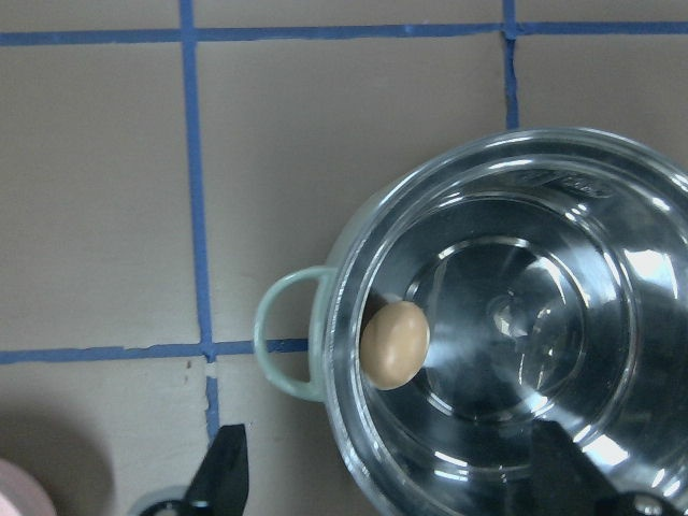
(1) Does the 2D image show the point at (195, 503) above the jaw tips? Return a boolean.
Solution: false
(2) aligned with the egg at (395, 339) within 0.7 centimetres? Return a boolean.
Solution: false
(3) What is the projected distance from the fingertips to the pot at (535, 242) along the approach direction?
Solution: 0.200 metres
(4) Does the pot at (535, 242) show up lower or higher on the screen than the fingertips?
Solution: higher
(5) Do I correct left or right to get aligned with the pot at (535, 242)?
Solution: right
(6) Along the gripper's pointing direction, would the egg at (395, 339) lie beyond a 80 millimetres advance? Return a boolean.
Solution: true
